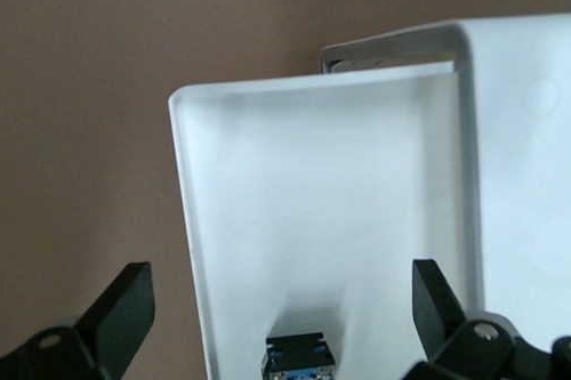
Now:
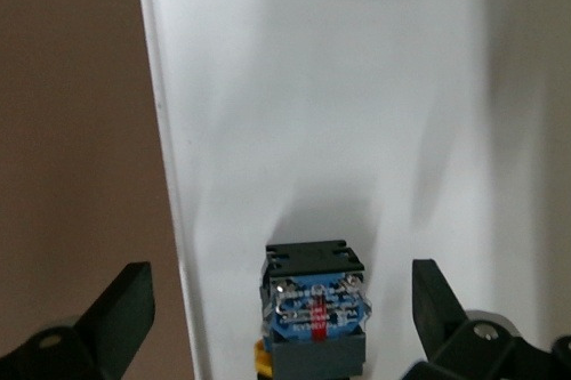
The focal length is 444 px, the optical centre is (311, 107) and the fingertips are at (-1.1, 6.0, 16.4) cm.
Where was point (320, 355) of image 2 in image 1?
out of view
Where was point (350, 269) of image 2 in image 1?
[324, 364]
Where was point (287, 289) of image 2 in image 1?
[281, 377]
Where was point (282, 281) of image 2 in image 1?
[278, 374]
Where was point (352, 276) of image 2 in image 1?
[326, 368]
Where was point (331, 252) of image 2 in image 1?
[312, 347]
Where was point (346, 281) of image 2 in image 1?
[322, 371]
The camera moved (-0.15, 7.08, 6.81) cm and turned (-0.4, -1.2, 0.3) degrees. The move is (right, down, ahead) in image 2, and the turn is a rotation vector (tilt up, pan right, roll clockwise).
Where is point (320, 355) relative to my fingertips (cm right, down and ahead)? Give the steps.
Same point in image 1: out of view, so can't triangulate
Estimated depth: about 15.2 cm
Right of the camera = (x - centre x) * depth / focal length = (320 - 311) * 15.2 / 444 = 0.3 cm
Down from the camera = (y - centre y) * depth / focal length = (355 - 107) * 15.2 / 444 = 8.5 cm
From the fingertips = (right, down, depth) - fingertips = (0.3, 8.5, 15.2) - (-1.1, 6.0, 16.4) = (1.4, 2.5, -1.2) cm
Between the fingers? no
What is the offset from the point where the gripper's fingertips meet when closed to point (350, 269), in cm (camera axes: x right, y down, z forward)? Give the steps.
Same point in image 1: (324, 364)
Lens distortion: small
Without the rotation = (324, 364) rotated by (0.4, 1.2, -0.3) degrees = (335, 360)
Disparity in y = 360 - 269 = 91 px
Pixels from centre = 360 - 107 = 253 px
Depth = (focal length * move down - pixels from centre * move ahead) / disparity = (444 * 7.08 - 253 * 6.81) / 91 = (3143.52 - 1722.93) / 91 = 1420.59 / 91 = 15.6 cm
Right of the camera = (x - centre x) * depth / focal length = (350 - 311) * 15.6 / 444 = 1.4 cm
Down from the camera = (y - centre y) * depth / focal length = (269 - 107) * 15.6 / 444 = 5.7 cm
From the fingertips = (right, down, depth) - fingertips = (1.4, 5.7, 15.6) - (-1.1, 6.0, 16.4) = (2.5, -0.3, -0.8) cm
Between the fingers? maybe
